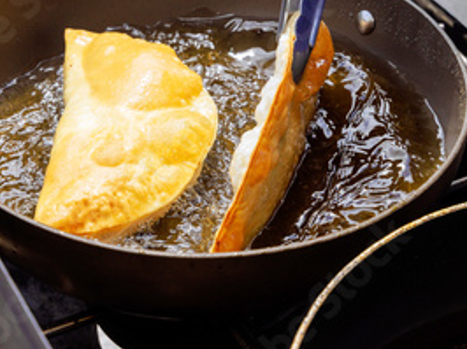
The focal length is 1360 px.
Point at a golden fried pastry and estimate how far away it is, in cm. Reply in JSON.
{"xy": [273, 142], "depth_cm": 74.2}
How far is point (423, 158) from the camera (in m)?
0.807
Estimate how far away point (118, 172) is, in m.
0.747
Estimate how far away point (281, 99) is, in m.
0.759
